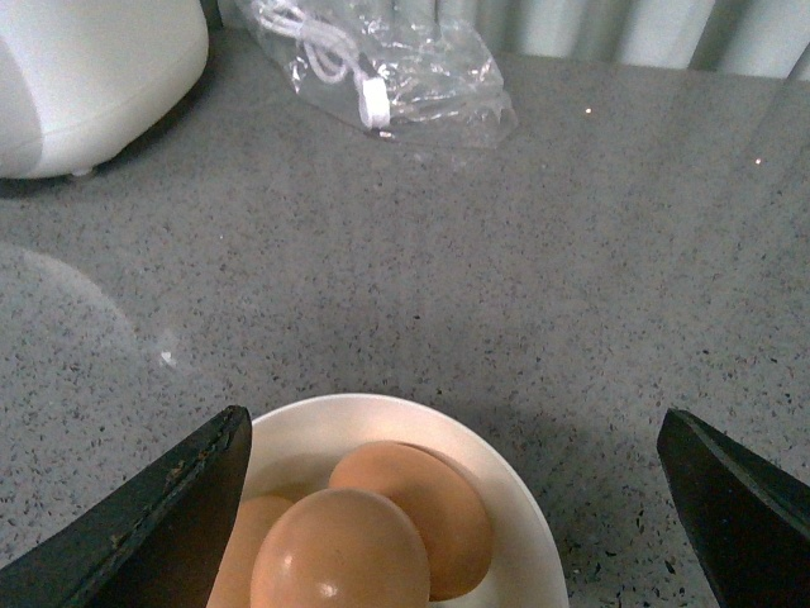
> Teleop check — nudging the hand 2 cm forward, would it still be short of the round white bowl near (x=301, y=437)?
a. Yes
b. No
a
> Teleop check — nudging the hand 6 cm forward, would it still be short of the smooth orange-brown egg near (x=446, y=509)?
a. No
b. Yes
a
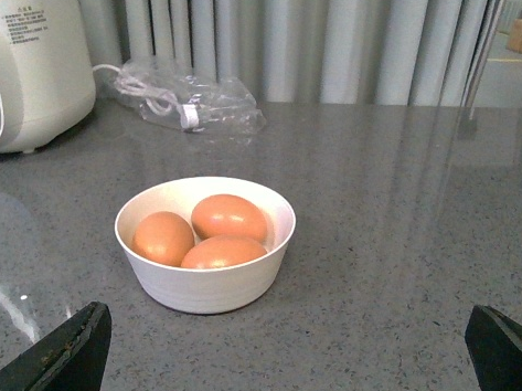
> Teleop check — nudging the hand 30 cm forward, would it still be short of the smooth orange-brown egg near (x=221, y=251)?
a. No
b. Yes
a
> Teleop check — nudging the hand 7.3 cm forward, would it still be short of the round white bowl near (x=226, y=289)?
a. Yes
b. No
a
